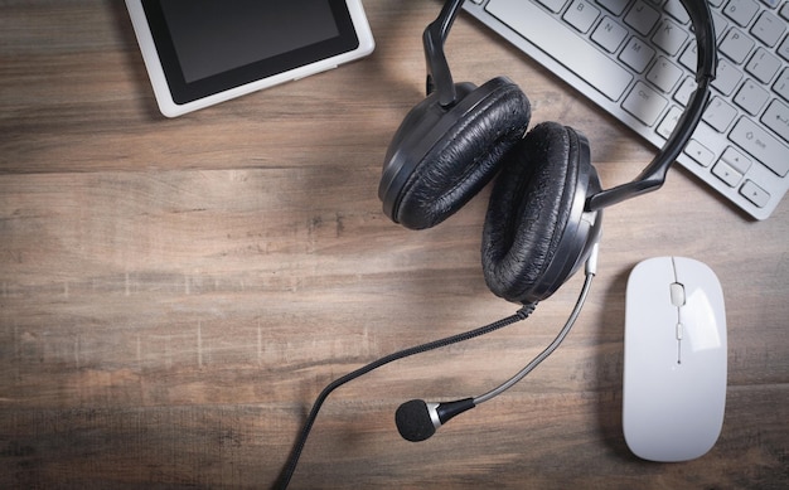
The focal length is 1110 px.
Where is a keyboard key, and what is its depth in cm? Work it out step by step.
Location: (761, 146)
Endpoints: (735, 125), (788, 169)
Size in the image = √((788 − 735)² + (169 − 125)²) = 69 px
Physical size ≈ 3.7 cm
Depth = focal length × physical size ÷ size in the image = 1110 × 3.7 ÷ 69 = 59.5 cm
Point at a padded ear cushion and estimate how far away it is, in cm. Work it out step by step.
Location: (529, 210)
Endpoints: (503, 297), (555, 122)
Size in the image = √((555 − 503)² + (297 − 122)²) = 183 px
Physical size ≈ 9.1 cm
Depth = focal length × physical size ÷ size in the image = 1110 × 9.1 ÷ 183 = 55.2 cm
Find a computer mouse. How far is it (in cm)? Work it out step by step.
Location: (673, 360)
Endpoints: (671, 461), (676, 257)
Size in the image = √((676 − 671)² + (461 − 257)²) = 204 px
Physical size ≈ 11.2 cm
Depth = focal length × physical size ÷ size in the image = 1110 × 11.2 ÷ 204 = 60.9 cm
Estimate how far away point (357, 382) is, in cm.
62.5
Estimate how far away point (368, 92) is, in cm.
62.3
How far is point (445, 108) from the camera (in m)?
0.555
